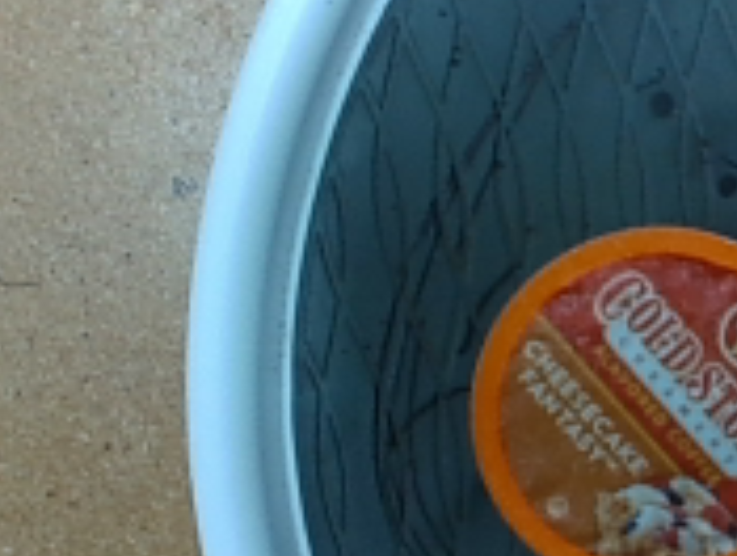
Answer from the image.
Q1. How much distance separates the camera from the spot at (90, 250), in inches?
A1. roughly 16.0 in

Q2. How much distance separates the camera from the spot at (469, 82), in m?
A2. roughly 0.209 m

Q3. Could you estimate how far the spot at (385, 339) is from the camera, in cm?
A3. roughly 21.7 cm

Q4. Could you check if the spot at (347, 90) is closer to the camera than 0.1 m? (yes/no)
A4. no

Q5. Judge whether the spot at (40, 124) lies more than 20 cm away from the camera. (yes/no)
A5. yes

